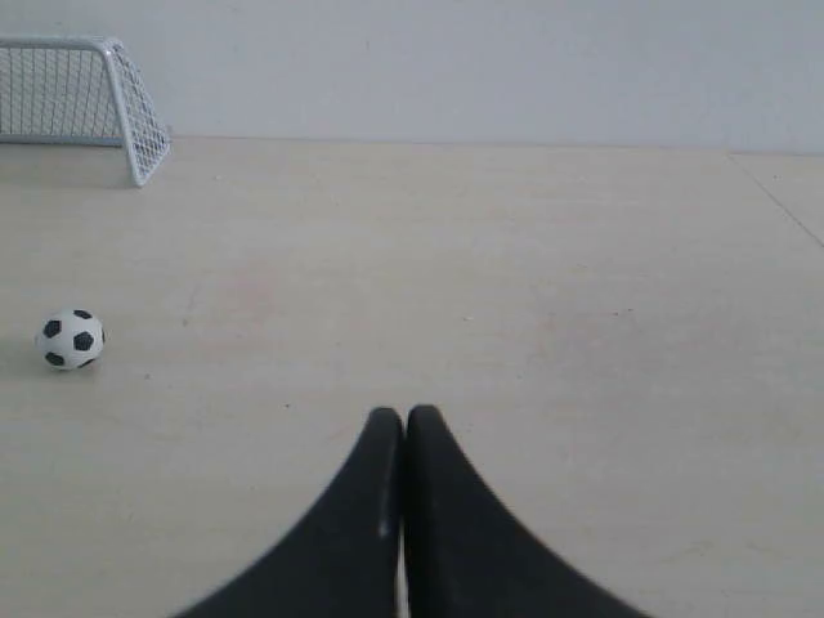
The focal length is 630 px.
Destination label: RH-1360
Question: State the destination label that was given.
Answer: The destination label is RH-1360.

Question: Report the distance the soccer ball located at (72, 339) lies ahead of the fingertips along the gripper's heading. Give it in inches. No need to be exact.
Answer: 9 in

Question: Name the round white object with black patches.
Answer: A soccer ball.

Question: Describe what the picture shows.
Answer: A small soccer ball sits on a pale, lightly marked surface with a white-framed net goal at the upper left and dark gripper fingers at the bottom.

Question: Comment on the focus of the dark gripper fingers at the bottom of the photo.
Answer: The dark gripper fingers look blurry and out of focus.

